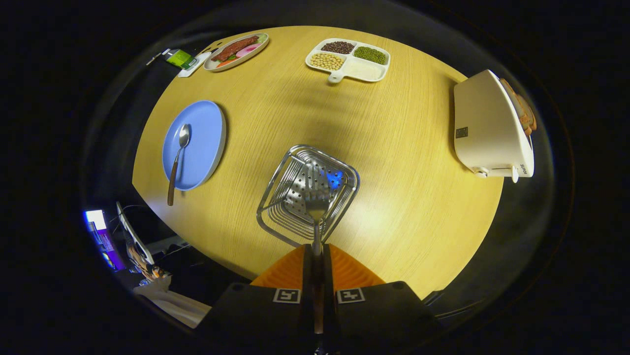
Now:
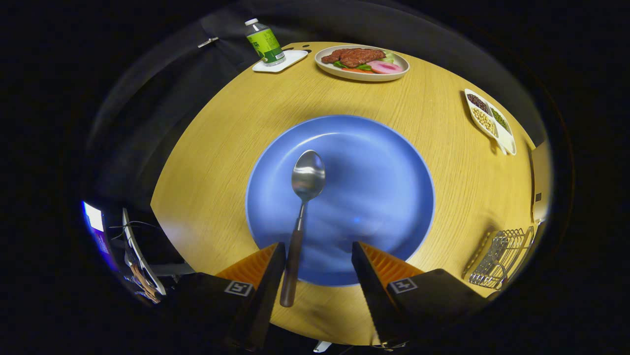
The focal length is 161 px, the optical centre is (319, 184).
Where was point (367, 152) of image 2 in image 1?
[206, 117]
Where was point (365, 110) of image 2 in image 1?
[218, 90]
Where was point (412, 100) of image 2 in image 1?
[253, 70]
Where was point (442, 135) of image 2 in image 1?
[262, 89]
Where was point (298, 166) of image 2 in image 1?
[181, 133]
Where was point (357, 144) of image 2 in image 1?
[203, 115]
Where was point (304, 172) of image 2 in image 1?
[182, 137]
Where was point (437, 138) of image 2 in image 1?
[256, 93]
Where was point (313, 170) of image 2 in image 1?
[185, 135]
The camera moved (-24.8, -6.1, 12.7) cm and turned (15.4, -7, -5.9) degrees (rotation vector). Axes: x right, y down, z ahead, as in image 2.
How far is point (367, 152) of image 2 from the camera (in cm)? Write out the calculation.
In image 1: (206, 117)
Lens distortion: too large to triangulate
Estimated depth: about 18.8 cm
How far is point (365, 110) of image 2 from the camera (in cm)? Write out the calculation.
In image 1: (218, 90)
Lens distortion: too large to triangulate
Estimated depth: about 21.9 cm
